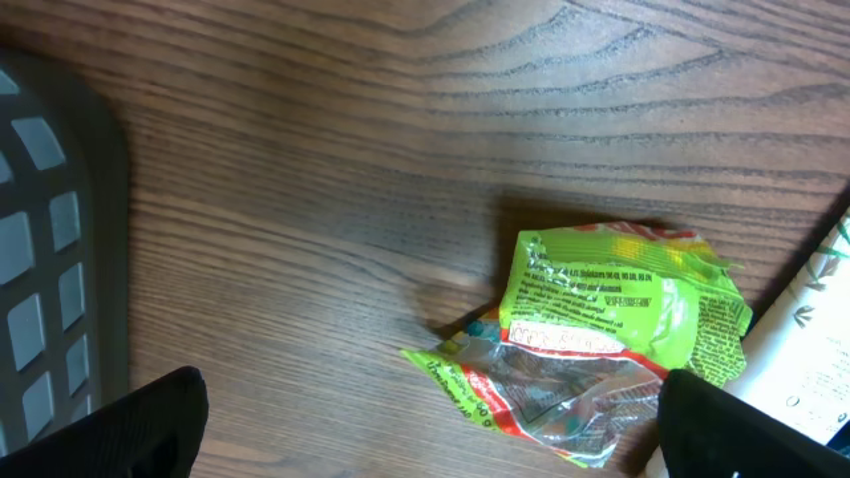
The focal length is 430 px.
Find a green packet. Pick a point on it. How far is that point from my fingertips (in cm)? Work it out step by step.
Where the fingertips would meet: at (421, 393), depth ≈ 9.5 cm
Green packet: at (624, 310), depth ≈ 16.0 cm
Ahead = object depth − fingertip depth = 16.0 − 9.5 = 6.5 cm
Right of the fingertips ≈ 7.5 cm
Down from the fingertips ≈ -0.8 cm
Total distance = √(ahead² + right² + down²) = √(6.5² + 7.5² + (-0.8)²) = 10.0 cm
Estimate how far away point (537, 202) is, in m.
0.201
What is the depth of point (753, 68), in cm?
17.2
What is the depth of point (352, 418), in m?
0.264
